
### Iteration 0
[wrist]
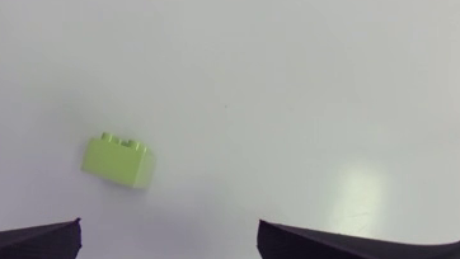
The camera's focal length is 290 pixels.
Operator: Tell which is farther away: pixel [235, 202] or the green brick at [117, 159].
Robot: Pixel [235, 202].

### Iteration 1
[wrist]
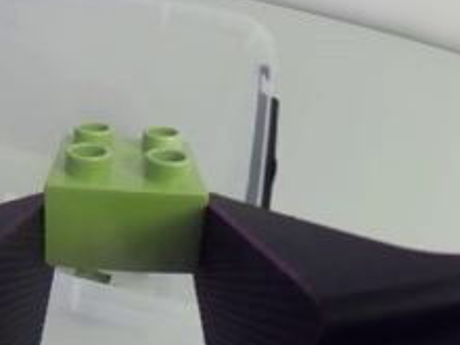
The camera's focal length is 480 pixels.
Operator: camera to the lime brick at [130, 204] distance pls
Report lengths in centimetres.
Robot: The depth is 9.1 centimetres.
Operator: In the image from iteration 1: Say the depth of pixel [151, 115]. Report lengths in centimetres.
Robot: It's roughly 35.8 centimetres from the lens.
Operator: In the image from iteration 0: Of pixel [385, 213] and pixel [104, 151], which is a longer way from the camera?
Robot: Pixel [385, 213], it's more distant.

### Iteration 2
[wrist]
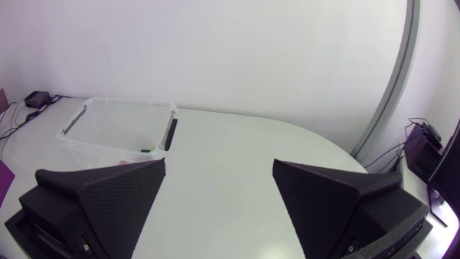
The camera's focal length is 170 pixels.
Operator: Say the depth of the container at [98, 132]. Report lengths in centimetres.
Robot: Maybe 42.7 centimetres.
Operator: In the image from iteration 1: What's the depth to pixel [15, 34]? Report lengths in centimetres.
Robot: 30.1 centimetres.
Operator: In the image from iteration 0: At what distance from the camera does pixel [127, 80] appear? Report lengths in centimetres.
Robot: I'd say 17.8 centimetres.
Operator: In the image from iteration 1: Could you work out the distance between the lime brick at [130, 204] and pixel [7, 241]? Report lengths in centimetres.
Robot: Roughly 3.0 centimetres in a straight line.
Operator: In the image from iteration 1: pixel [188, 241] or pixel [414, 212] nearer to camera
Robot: Pixel [188, 241], it seems.
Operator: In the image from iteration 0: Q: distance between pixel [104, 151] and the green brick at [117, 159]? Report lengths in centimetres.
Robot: It comes to 0.8 centimetres.
